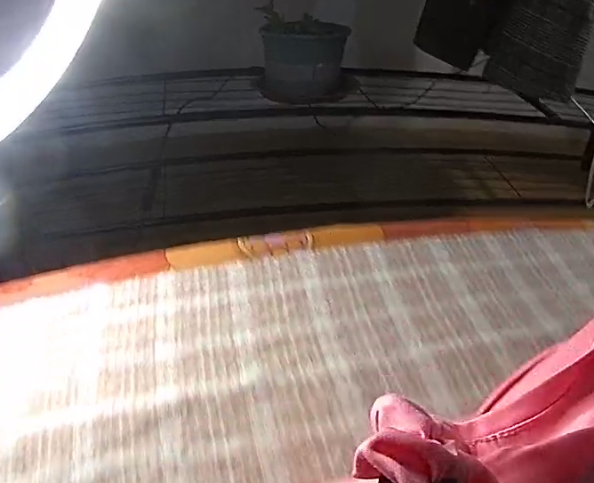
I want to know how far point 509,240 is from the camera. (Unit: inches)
About 15.5 in from the camera.
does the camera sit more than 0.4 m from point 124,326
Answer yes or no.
No.
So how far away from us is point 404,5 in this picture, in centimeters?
Around 124.3 cm.
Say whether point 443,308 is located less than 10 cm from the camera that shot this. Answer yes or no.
No.
